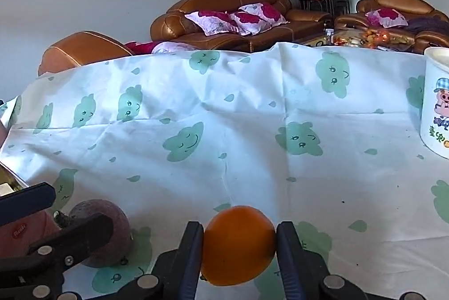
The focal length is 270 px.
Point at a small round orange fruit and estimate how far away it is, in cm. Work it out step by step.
Position in the image: (240, 237)
Opposite edges: (237, 284), (241, 205)
Span in pixels = √((241 - 237)² + (284 - 205)²) = 79 px
Actual span ≈ 3.6 cm
Distance = focal length × actual span / span in pixels = 270 × 3.6 / 79 = 12.3 cm
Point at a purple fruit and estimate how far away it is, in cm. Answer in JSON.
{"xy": [117, 247], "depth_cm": 16.0}
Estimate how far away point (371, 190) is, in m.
0.204
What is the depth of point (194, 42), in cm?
204.2
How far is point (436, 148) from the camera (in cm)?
22.8
